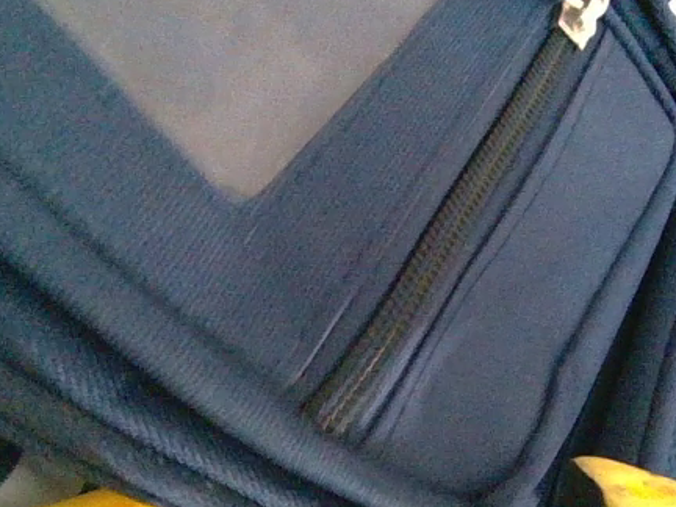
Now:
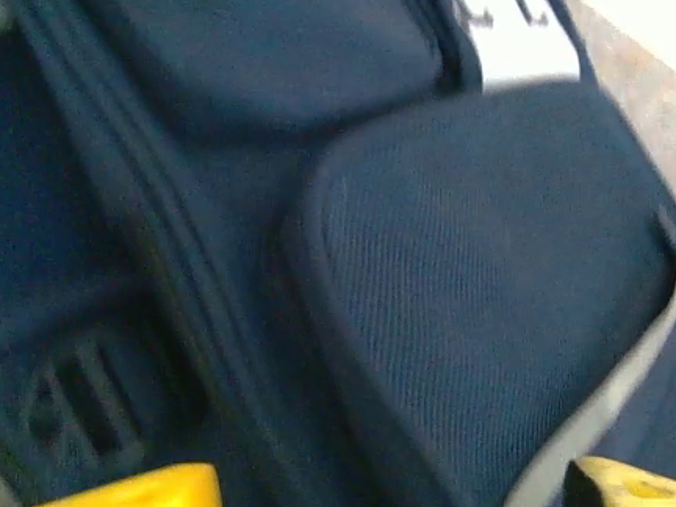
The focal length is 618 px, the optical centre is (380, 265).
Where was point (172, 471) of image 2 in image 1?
on the gripper
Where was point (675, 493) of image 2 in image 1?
on the gripper
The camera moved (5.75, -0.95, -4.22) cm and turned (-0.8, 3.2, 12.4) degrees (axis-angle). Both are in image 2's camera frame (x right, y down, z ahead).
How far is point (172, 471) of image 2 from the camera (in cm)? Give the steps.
Same point in image 1: it moves with the camera, so can't triangulate
Estimated depth ≈ 8.8 cm
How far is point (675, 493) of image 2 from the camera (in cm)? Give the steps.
Same point in image 1: it moves with the camera, so can't triangulate
Estimated depth ≈ 7.7 cm
